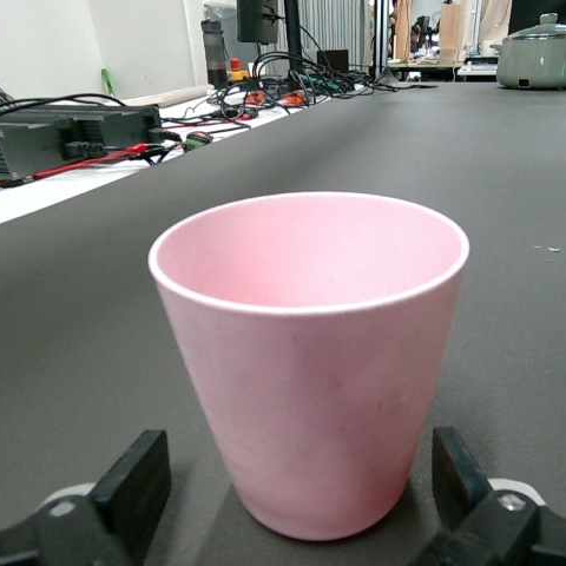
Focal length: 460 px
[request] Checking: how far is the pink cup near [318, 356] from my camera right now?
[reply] 8.5 centimeters
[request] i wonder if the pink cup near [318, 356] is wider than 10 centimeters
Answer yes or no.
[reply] no
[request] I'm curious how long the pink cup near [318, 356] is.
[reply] 9.7 centimeters
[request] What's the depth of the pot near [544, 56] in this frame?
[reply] 126.7 centimeters
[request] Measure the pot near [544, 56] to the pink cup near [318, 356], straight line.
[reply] 148.0 centimeters
